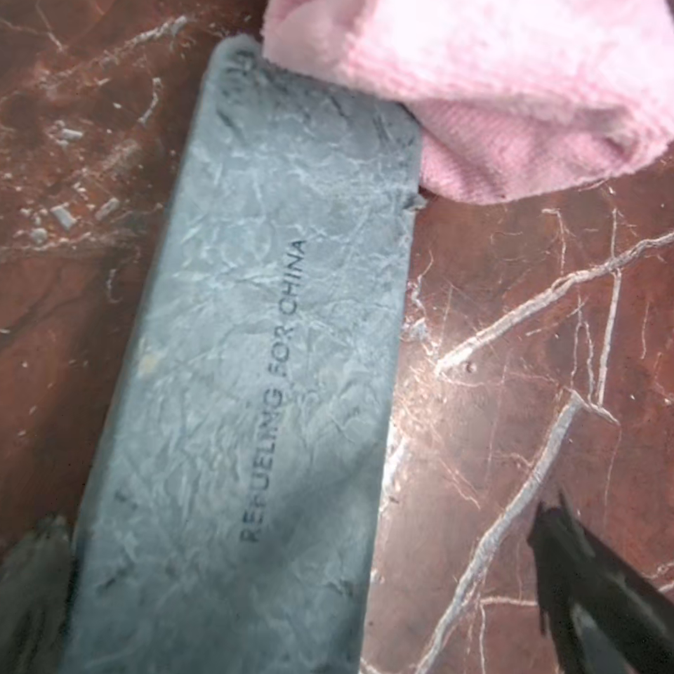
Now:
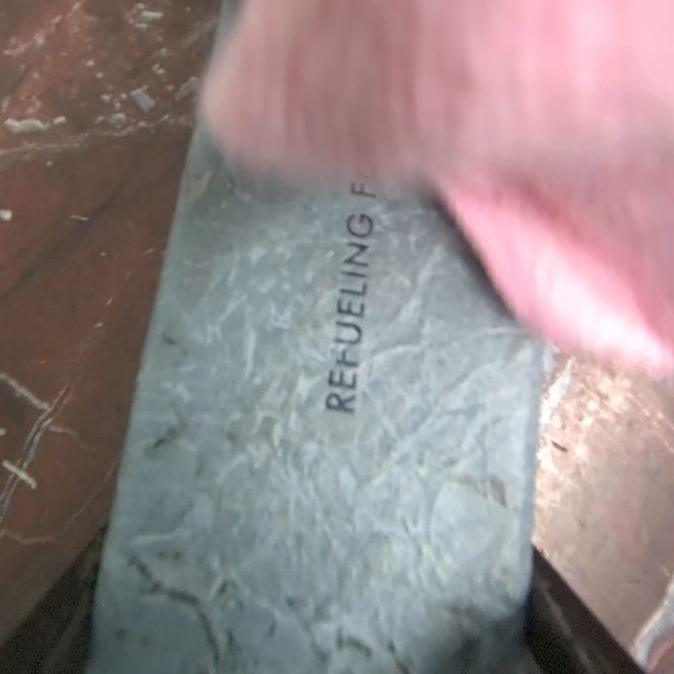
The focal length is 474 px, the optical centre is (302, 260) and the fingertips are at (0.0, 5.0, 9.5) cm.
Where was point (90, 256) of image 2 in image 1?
[11, 368]
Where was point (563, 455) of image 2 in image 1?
[397, 506]
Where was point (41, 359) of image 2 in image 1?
out of view
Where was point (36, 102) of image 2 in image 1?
out of view
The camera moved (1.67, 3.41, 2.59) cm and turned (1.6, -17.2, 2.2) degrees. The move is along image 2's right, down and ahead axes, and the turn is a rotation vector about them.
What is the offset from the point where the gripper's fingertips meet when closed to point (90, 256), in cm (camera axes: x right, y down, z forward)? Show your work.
Same point in image 1: (11, 368)
Lens distortion: small
With the camera's turn undone = (11, 368) rotated by (-1.6, 17.2, -2.2) degrees = (183, 376)
Disparity in y = 376 - 256 = 120 px
Pixels from centre = 376 - 260 = 116 px
Depth = (focal length · move down - pixels from centre · move ahead) / disparity = (474 · 3.41 - 116 · 2.59) / 120 = (1616.34 - 300.44) / 120 = 1315.9 / 120 = 11.0 cm
Right of the camera = (x - centre x) · depth / focal length = (90 - 302) · 11.0 / 474 = -4.9 cm
Down from the camera = (y - centre y) · depth / focal length = (256 - 260) · 11.0 / 474 = -0.1 cm
Offset = (right, down, depth) - fingertips = (-4.9, -0.1, 11.0) - (0.0, 5.0, 9.5) = (-4.9, -5.1, 1.5) cm
Between the fingers? no
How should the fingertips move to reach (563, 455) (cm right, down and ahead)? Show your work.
Same point in image 1: (397, 506)
Lens distortion: small, but non-square pixels can throw off triangulation
Depth by eye ≈ 10.6 cm
Right of the camera ≈ 5.8 cm
Down from the camera ≈ 4.1 cm
Offset = (right, down, depth) - fingertips = (5.8, 4.1, 10.6) - (0.0, 5.0, 9.5) = (5.8, -0.9, 1.1) cm
Between the fingers? no
